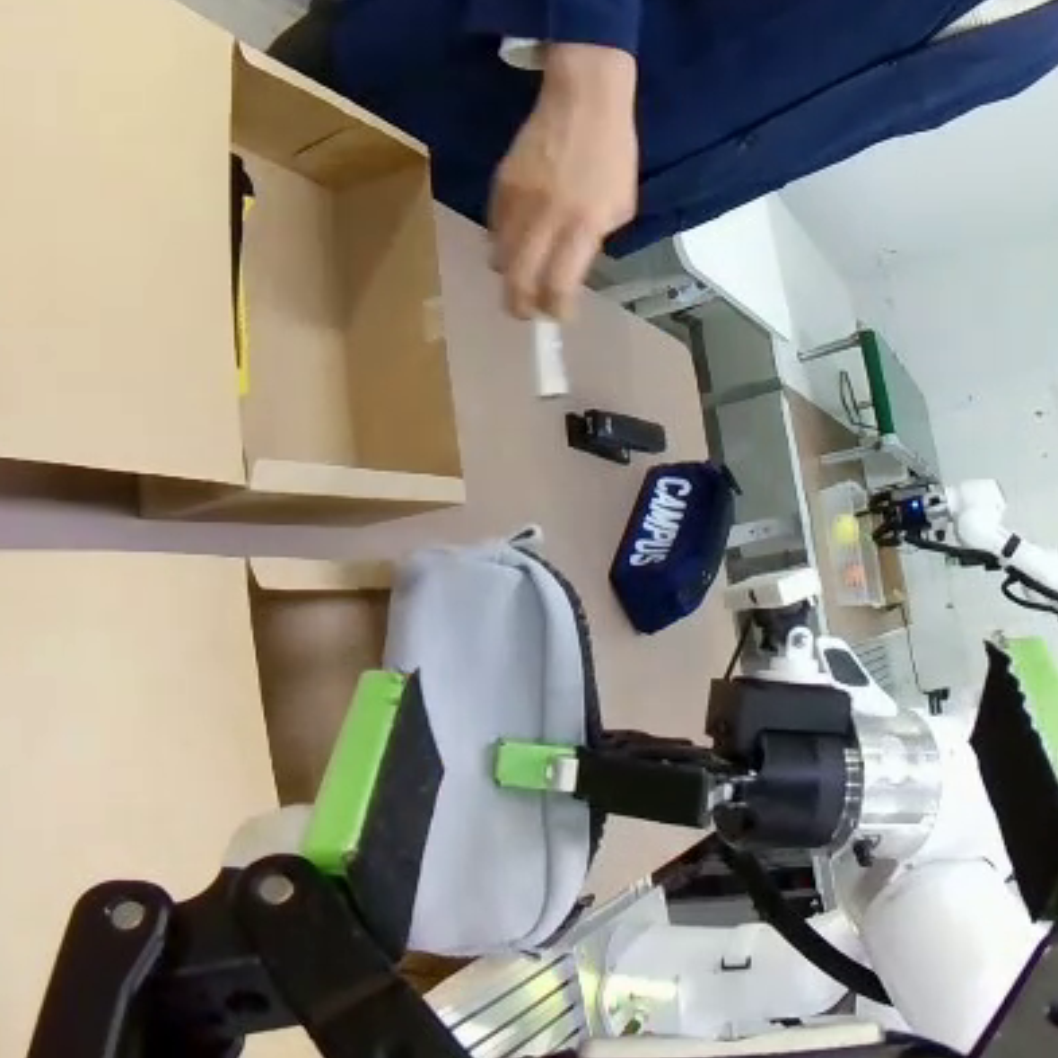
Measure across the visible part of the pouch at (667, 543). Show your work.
Physical size ≈ 10.9 cm
Endpoints: (624, 528), (721, 563)
Size in the image = √((721 - 624)² + (563 - 528)²) = 103 px
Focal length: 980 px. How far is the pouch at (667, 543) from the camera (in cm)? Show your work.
Depth = focal length × physical size / size in the image = 980 × 10.9 / 103 = 103.7 cm
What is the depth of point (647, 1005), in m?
0.94
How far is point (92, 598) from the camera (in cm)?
32.2
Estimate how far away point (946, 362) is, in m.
3.56
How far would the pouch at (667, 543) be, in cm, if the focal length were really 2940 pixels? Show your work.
Depth = focal length × physical size / size in the image = 2940 × 10.9 / 103 = 311.1 cm
